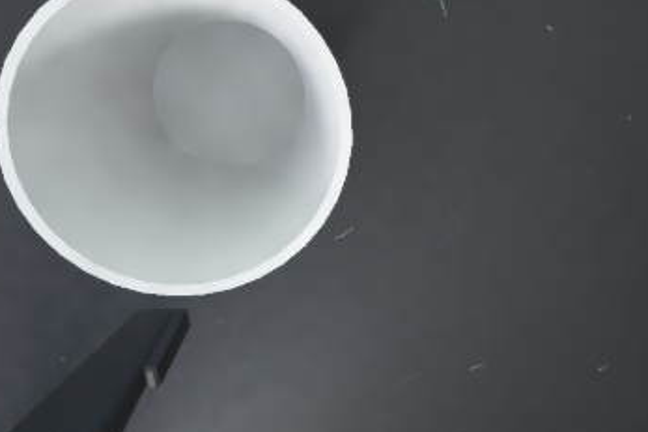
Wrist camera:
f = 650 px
Could you tell me the side and height adjustment to line the gripper up with the point at <81, 53>? (in millimeters)
102 to the left / 22 up
Is the cup at <172, 126> right of the gripper or left of it?
left
Is the tool tip left of the point at <137, 260>? True or false?
False
In the approach direction, what's the distance between the fingertips and the cup at <172, 126>? (in millimeters)
134
Teleop check — nudging the hand 190 mm forward, would it still be short of the point at <81, 53>? True or false?
False
